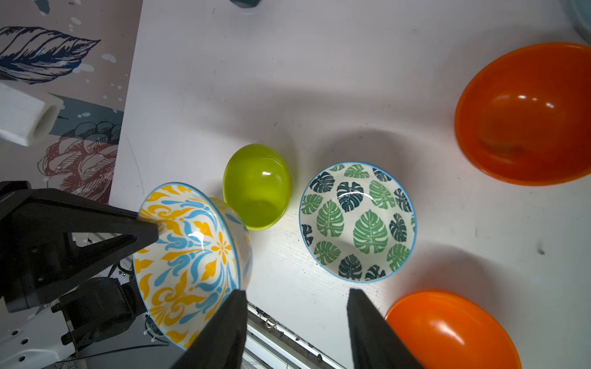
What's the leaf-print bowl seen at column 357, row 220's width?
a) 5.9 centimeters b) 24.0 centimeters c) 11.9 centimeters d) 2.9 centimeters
c
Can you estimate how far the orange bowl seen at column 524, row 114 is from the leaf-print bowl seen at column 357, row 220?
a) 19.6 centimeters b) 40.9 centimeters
a
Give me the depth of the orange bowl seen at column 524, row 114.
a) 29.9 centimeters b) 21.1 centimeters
b
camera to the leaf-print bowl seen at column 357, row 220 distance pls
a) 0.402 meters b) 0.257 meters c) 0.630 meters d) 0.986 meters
b
